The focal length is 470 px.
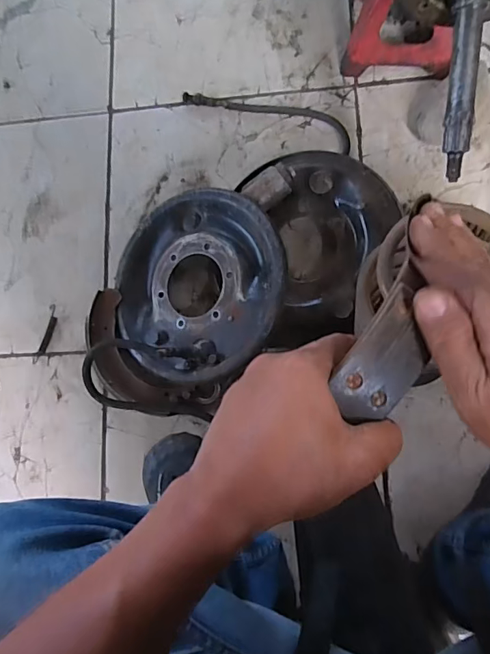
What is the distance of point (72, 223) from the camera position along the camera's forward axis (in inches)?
30.03

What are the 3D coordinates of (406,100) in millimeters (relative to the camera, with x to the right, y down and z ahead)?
(248, -347, 720)

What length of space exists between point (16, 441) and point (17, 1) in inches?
29.46

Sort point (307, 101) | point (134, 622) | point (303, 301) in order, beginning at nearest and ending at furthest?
1. point (134, 622)
2. point (303, 301)
3. point (307, 101)

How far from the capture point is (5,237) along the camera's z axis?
2.536 ft

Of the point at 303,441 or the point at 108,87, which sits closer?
the point at 303,441

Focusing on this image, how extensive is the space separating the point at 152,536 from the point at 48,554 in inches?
4.34

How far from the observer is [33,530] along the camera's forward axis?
30.9 cm

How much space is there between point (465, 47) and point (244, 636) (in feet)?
1.806

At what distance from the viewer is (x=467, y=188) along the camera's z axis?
27.18 inches

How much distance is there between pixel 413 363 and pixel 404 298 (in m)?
0.036

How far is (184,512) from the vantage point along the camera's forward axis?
226mm

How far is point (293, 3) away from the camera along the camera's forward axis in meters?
0.770

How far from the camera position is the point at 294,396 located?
23.6 cm

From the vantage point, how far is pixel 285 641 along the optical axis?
36.1 cm

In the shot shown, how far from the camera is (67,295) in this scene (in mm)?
745

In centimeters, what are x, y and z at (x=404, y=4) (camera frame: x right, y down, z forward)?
(15.4, -31.3, 45.5)

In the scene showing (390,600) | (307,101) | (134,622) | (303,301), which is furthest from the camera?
(307,101)

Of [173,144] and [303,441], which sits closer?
[303,441]

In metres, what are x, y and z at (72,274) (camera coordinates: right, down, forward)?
(-0.273, -0.083, 0.747)

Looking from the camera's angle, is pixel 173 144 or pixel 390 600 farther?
pixel 173 144

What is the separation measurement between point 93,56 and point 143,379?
55.2cm

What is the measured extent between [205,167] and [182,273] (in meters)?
0.179
